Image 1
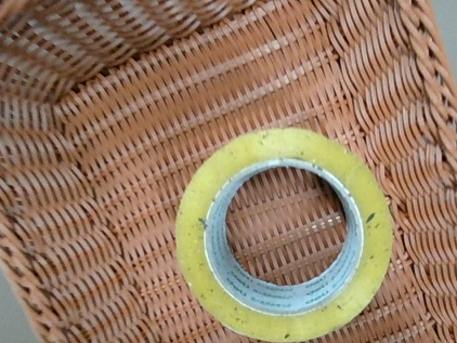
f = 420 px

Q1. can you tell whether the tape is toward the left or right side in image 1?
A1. right

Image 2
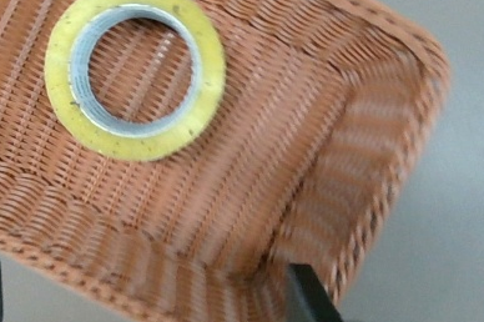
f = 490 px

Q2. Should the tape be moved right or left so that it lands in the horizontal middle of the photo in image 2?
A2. right

